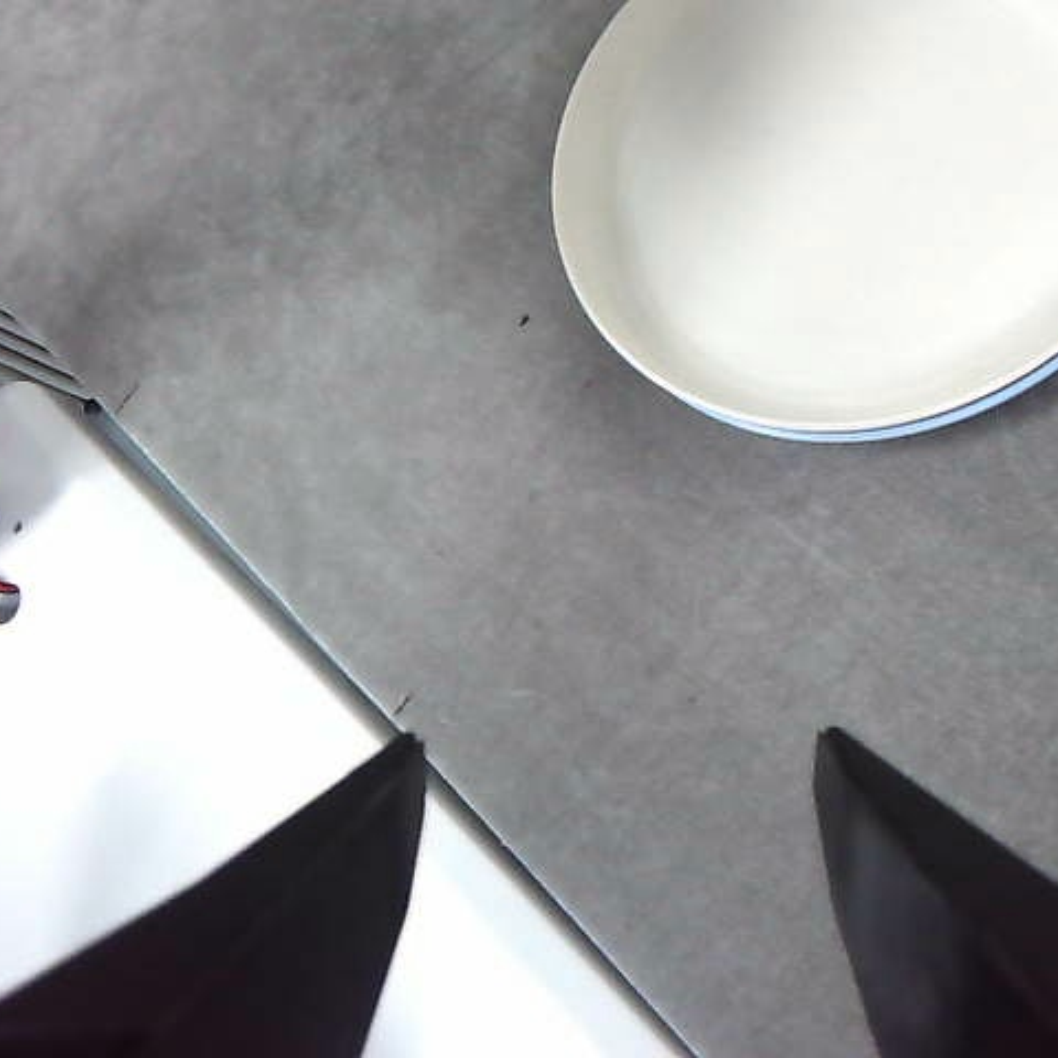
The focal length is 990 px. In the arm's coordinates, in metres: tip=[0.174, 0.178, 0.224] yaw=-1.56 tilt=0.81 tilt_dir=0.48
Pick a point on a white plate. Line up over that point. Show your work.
White plate: at (847, 219)
Where the gripper would land: (903, 833)
Offset right in the picture ≈ 0.000 m
Offset up in the picture ≈ 0.205 m
Picture right, in the arm's axes = (cos(yaw), sin(yaw)) = (cos(-1.56), sin(-1.56)) = (0.011, -1.000)
Picture up, in the arm's axes = (-sin(yaw), cos(yaw)) = (1.000, 0.011)
Move = offset right × picture right + offset up × picture up = 0.000 × (0.011, -1.000) + 0.205 × (1.000, 0.011) = (0.205, 0.002) m
Target = tip + move = (0.174, 0.178) + (0.205, 0.002) = (0.379, 0.180) m
Distance to move = √(0.205² + 0.002²) = 0.205 m
Already lined up (within 0.02 m)? 0.205 ≥ 0.02, so no
